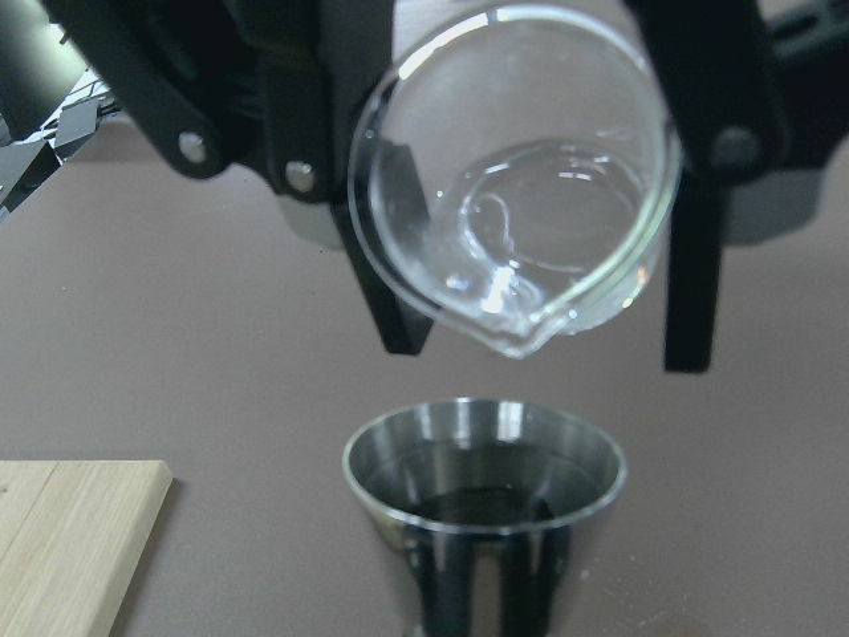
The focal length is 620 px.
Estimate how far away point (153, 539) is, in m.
0.328
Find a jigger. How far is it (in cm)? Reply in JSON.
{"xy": [484, 496], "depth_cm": 12.1}
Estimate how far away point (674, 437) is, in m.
0.347
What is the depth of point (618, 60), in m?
0.100
